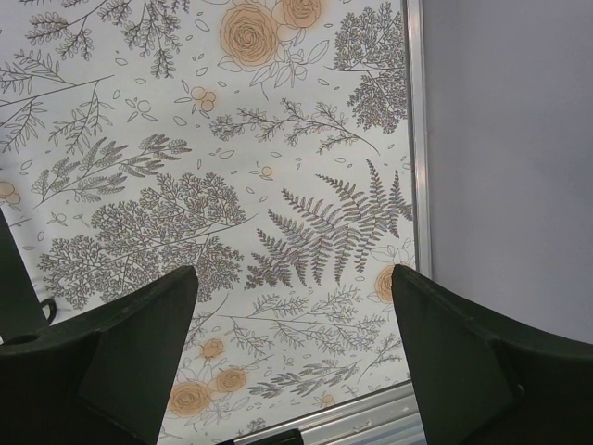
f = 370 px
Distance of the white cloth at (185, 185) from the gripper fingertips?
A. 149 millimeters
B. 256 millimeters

A

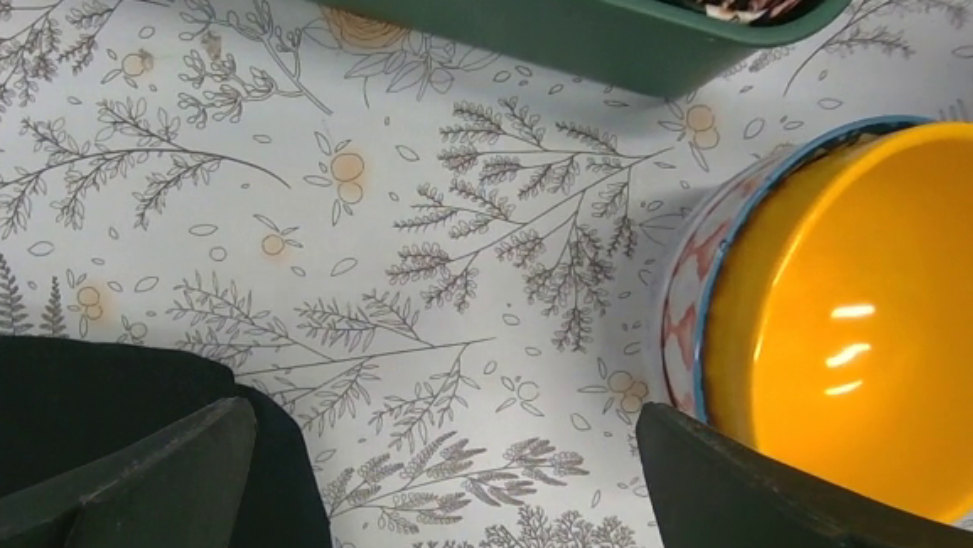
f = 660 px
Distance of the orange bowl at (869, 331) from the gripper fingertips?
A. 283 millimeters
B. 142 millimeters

B

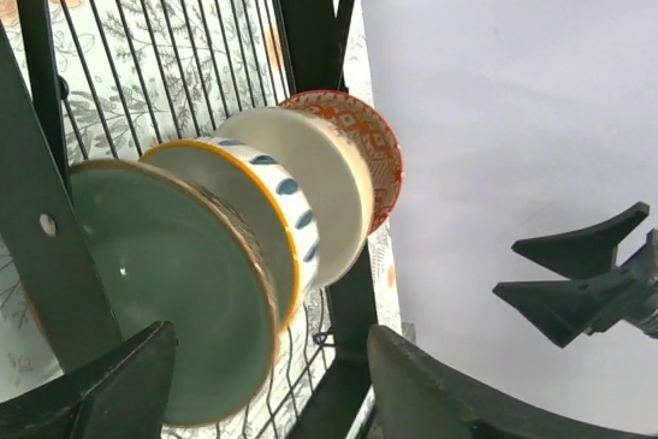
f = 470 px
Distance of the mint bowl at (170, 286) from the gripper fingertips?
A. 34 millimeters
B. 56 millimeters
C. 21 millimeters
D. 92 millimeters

B

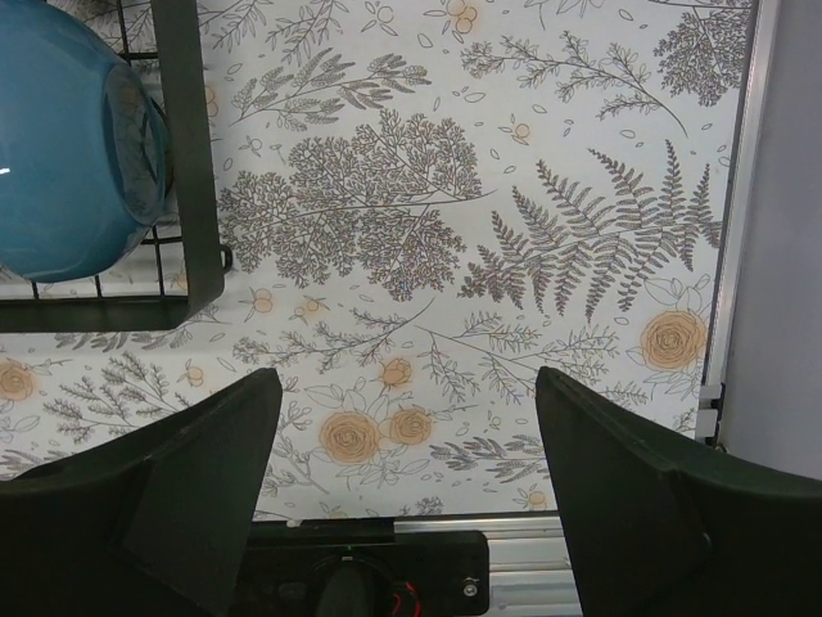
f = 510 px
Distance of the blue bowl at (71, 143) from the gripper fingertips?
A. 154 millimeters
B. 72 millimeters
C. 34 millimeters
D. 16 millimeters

A

